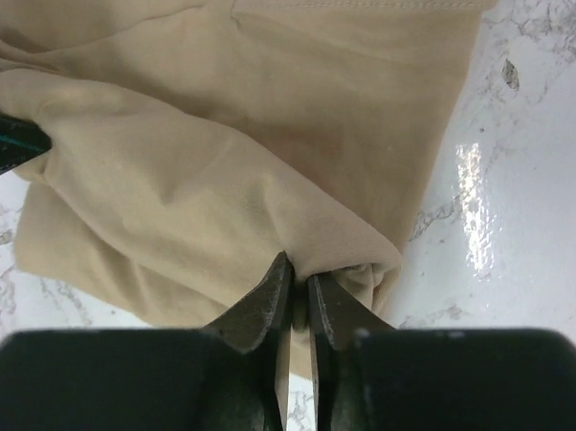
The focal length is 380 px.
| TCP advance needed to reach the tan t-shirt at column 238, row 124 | 7.8 cm |
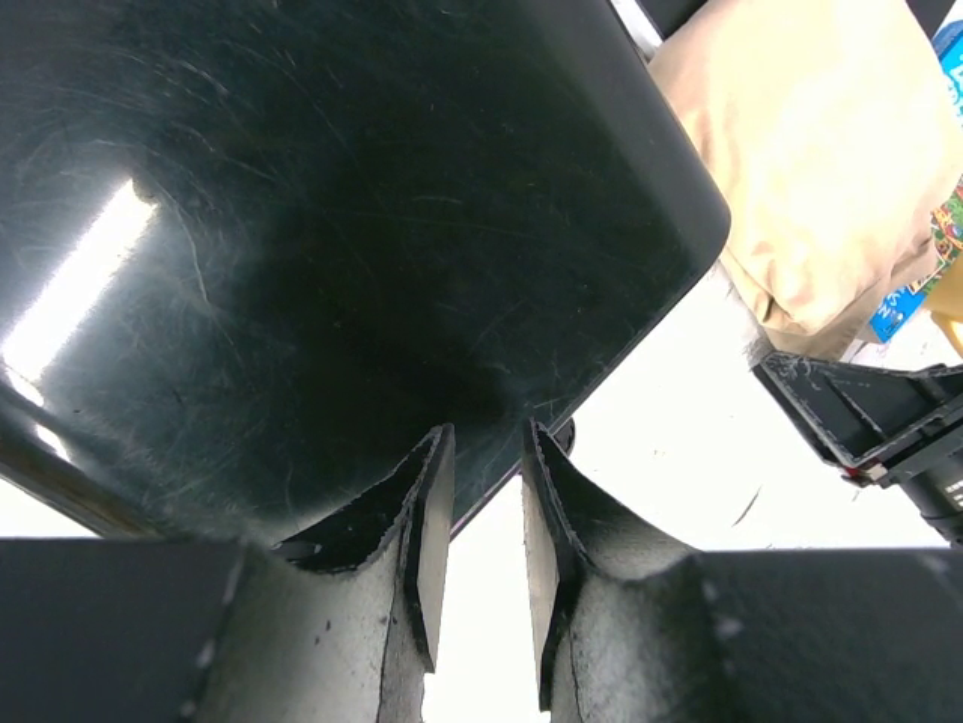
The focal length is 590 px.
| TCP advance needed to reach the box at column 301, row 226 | 2.2 cm |
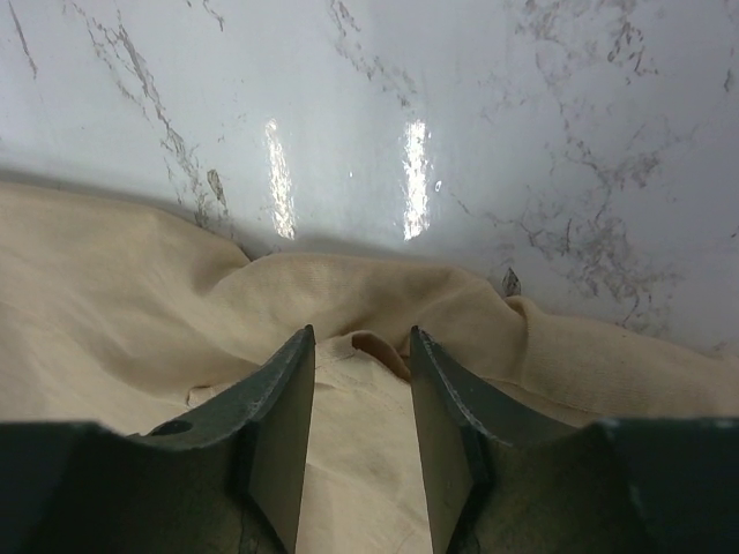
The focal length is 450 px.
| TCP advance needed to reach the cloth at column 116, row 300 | 6.9 cm |
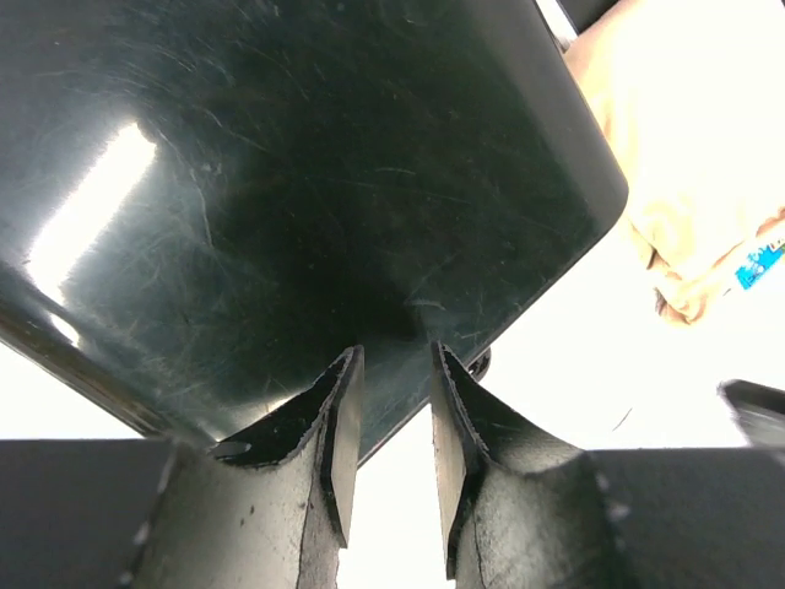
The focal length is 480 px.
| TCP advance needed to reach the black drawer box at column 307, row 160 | 3.0 cm |
